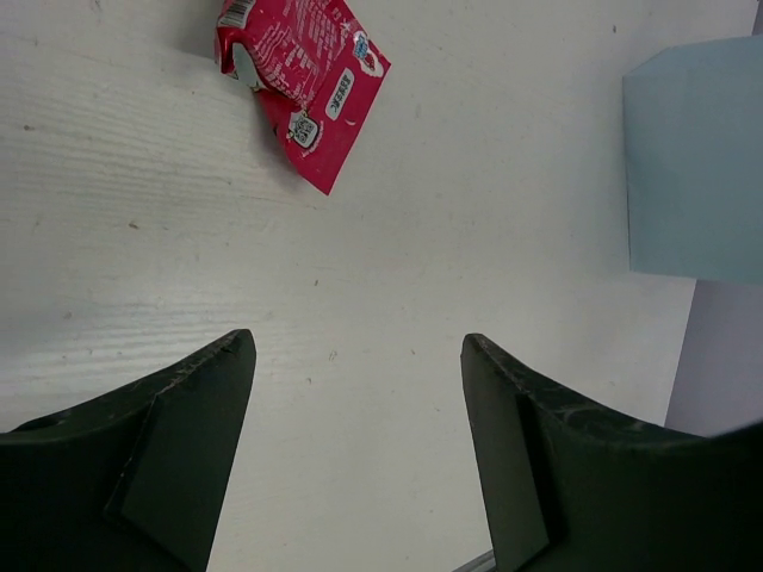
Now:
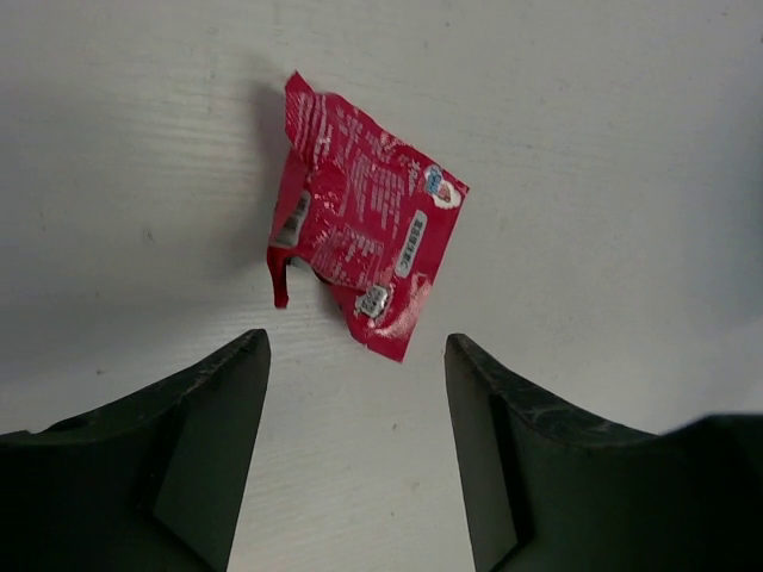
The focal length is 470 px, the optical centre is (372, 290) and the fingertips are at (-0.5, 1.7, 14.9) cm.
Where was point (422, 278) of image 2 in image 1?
[349, 127]
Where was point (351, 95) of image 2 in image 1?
out of view
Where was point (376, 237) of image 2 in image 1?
[312, 58]
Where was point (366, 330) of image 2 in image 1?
[297, 154]
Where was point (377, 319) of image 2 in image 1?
[307, 150]
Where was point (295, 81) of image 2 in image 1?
out of view
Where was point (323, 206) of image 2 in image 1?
[269, 2]
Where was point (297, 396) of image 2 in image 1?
[226, 221]
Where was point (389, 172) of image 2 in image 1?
[324, 16]
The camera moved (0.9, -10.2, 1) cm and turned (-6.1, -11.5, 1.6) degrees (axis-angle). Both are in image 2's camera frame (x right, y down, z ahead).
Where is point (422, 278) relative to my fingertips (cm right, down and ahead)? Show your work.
Match in image 1: (349, 127)
Lens distortion: small
Corrected for the turn = (349, 127) rotated by (6.1, 11.5, -1.6) degrees = (440, 66)
Parallax in y = 66 − 278 = -212 px
Pixels from centre = 66 − 290 = -224 px
Depth = (focal length × move down − pixels from centre × move ahead) ÷ parallax = (470 × (-10.2) − (-224) × 1) ÷ (-212) = (-4794 − (-224)) ÷ (-212) = -4570 ÷ (-212) = 21.6 cm
Right of the camera = (x − centre x) × depth ÷ focal length = (422 − 372) × 21.6 ÷ 470 = 2.3 cm
Down from the camera = (y − centre y) × depth ÷ focal length = (278 − 290) × 21.6 ÷ 470 = -0.6 cm
From the fingertips = (right, down, depth) − fingertips = (2.3, -0.6, 21.6) − (-0.5, 1.7, 14.9) = (2.8, -2.3, 6.7) cm
If I closed now, would that point be between the fingertips? no
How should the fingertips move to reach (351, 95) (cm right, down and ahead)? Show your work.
Match in image 1: out of view, so can't triangulate
Depth by eye ≈ 18.6 cm
Right of the camera = (x − centre x) × depth ÷ focal length = (351 − 372) × 18.6 ÷ 470 = -0.8 cm
Down from the camera = (y − centre y) × depth ÷ focal length = (95 − 290) × 18.6 ÷ 470 = -7.7 cm
From the fingertips = (right, down, depth) − fingertips = (-0.8, -7.7, 18.6) − (-0.5, 1.7, 14.9) = (-0.3, -9.4, 3.7) cm
If I closed now, would that point be between the fingertips? no
